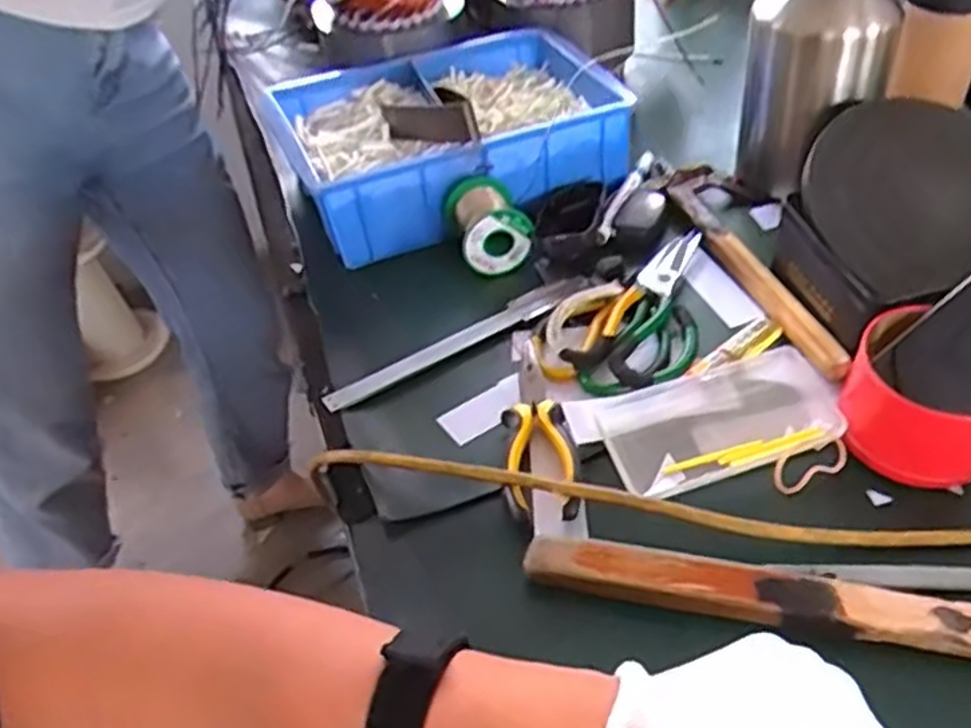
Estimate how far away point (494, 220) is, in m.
0.650
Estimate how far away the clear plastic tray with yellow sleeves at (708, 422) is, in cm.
54.5
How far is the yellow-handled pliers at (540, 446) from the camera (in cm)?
54.0
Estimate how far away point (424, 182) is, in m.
0.708
